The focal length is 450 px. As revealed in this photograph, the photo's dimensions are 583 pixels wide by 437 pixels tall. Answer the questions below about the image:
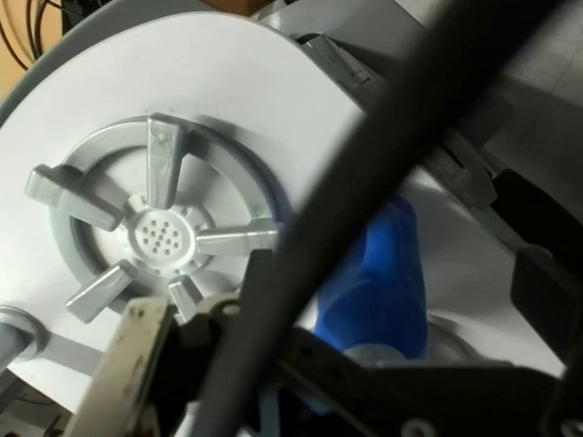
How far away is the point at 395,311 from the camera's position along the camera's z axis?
0.155 metres

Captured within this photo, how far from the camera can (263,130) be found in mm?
230

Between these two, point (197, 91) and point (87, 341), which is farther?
point (87, 341)

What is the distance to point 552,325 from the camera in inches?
5.02

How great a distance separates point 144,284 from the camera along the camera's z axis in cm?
26.7

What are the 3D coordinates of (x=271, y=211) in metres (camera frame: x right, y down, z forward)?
(-0.010, -0.004, 0.236)

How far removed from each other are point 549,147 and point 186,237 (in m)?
1.104

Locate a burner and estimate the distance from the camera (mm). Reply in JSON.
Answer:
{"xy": [161, 233], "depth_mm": 250}

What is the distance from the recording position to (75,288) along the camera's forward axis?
28.8cm

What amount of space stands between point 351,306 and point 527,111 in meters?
1.095

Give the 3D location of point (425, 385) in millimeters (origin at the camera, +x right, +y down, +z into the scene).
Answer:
(26, 33, 86)

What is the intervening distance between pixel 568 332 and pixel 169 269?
0.201m

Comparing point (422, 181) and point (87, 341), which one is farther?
point (87, 341)

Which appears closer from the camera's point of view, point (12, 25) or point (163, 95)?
point (163, 95)

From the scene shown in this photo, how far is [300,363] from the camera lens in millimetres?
87

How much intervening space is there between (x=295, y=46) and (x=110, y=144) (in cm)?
10.7

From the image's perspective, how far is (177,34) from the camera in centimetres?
22.0

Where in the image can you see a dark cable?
(352, 200)

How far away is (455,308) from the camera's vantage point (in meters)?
0.254
